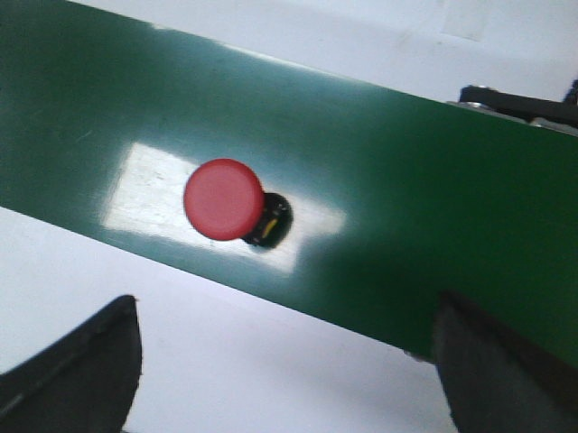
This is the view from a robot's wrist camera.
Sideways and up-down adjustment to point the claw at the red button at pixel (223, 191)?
23 mm left / 25 mm up
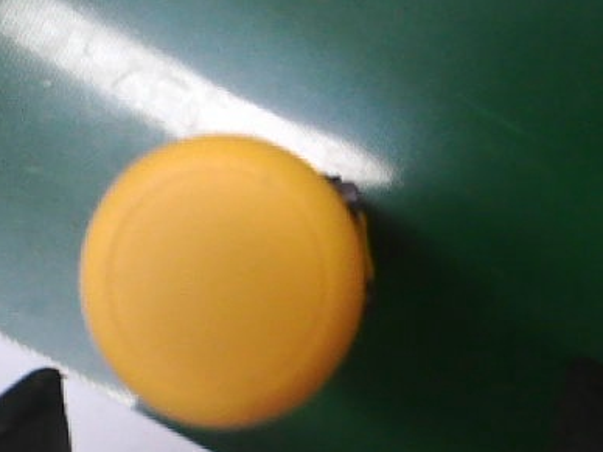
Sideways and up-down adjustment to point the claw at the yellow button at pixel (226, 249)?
14 mm left / 33 mm up
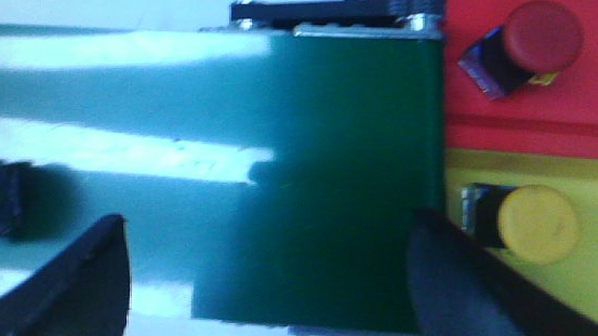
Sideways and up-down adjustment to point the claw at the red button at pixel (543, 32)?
133 mm right / 12 mm up
